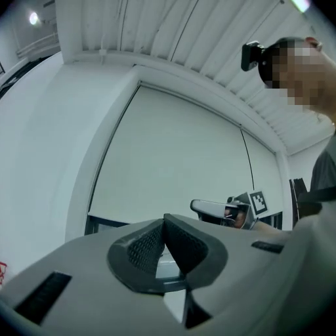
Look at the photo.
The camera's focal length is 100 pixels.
Subtracting the depth of the blind seen at (175, 157) from that of the spot at pixel (210, 134) gives 26 cm.
When the spot at pixel (223, 103) and the spot at pixel (120, 216) are compared by distance to the camera, the closer is the spot at pixel (120, 216).
Of the spot at pixel (137, 181) and the spot at pixel (84, 168), the shallower in depth is the spot at pixel (84, 168).
Looking through the camera, the spot at pixel (97, 148) is about 53 cm away.
In camera coordinates, the spot at pixel (245, 152) has a depth of 124 cm.
